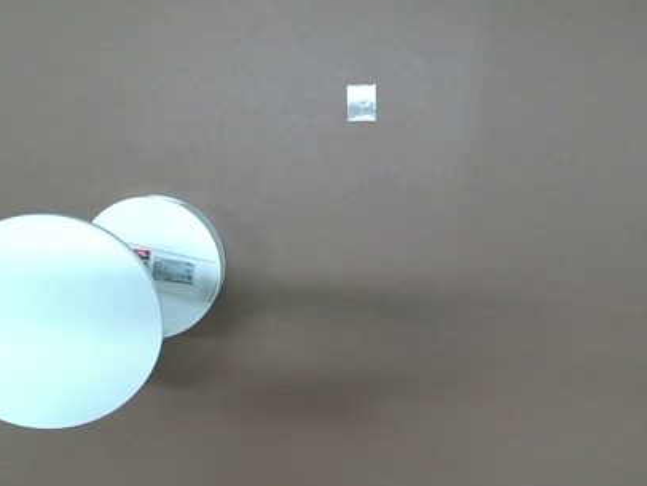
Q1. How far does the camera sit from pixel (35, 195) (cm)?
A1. 52.1 cm.

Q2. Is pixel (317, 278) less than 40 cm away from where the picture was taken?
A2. No.

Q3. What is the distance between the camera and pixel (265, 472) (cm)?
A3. 56.0 cm.

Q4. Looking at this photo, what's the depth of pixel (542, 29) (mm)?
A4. 525 mm.

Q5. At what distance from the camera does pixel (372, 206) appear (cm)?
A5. 53.6 cm.

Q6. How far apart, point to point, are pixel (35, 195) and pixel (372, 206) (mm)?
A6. 288 mm.

